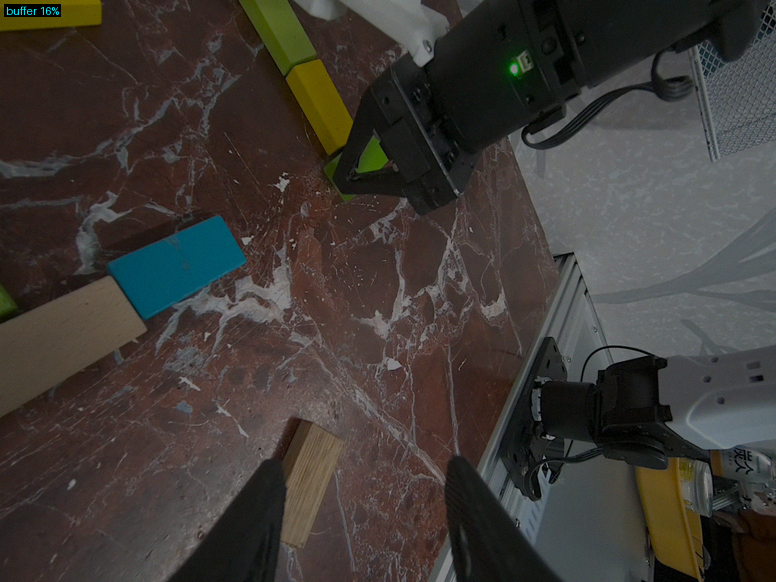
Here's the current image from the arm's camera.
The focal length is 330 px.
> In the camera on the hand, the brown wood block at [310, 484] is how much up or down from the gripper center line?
101 mm down.
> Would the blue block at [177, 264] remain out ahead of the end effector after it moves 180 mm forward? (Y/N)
N.
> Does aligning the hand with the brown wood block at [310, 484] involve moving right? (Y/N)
N.
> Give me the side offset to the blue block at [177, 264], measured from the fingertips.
97 mm to the left.
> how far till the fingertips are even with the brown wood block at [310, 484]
About 65 mm.
